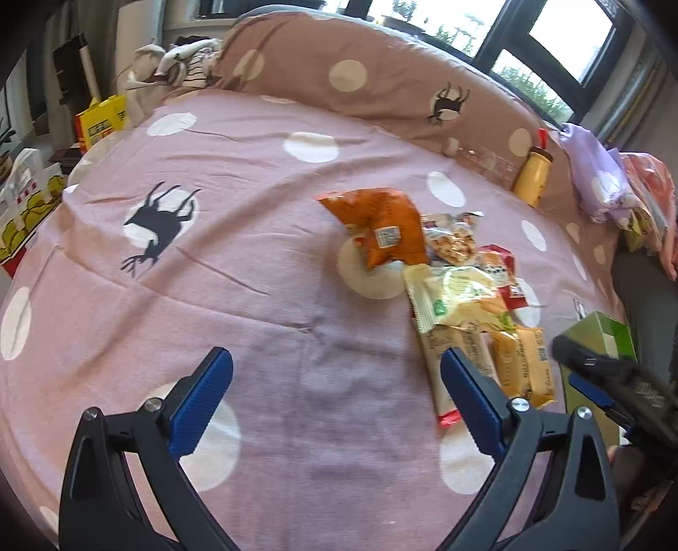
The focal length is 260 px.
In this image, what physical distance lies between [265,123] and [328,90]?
188 mm

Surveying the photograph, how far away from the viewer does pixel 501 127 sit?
1.309 feet

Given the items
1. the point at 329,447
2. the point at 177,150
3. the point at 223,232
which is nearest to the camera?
the point at 329,447

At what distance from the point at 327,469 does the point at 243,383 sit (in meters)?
0.073

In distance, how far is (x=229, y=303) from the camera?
164mm

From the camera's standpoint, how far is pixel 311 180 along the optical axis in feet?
0.821

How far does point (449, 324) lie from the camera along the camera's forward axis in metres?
0.173

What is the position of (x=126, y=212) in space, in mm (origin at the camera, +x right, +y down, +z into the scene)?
(-187, -56, 166)

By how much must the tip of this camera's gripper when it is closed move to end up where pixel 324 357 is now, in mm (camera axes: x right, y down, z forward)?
(-9, 18, 34)

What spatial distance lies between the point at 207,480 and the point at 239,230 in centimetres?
18.0

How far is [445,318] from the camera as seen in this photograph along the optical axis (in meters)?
0.167

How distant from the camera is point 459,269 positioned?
0.630ft

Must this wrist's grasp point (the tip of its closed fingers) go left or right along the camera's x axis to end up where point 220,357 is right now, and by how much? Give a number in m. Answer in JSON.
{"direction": "left", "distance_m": 0.050}

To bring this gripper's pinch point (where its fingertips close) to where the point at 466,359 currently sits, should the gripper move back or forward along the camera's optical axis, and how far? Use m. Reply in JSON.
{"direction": "back", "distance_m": 0.035}

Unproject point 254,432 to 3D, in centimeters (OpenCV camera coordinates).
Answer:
(-4.9, 8.9, 12.5)

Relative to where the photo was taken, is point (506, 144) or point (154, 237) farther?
point (506, 144)

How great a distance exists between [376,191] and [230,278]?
12.4 centimetres

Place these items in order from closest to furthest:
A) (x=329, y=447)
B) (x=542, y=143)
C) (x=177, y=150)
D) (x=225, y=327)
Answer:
1. (x=329, y=447)
2. (x=225, y=327)
3. (x=177, y=150)
4. (x=542, y=143)

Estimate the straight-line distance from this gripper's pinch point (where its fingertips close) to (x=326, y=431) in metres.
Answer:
0.059

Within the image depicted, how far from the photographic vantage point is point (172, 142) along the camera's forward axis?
0.228m

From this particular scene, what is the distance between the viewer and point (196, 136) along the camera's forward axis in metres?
0.243

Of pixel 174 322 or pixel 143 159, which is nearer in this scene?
pixel 174 322

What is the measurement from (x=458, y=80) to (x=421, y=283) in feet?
1.473

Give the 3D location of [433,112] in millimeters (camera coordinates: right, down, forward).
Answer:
(180, -317, 402)

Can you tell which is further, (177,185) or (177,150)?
(177,150)

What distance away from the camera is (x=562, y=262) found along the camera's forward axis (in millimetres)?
347

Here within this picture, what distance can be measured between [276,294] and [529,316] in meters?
0.278
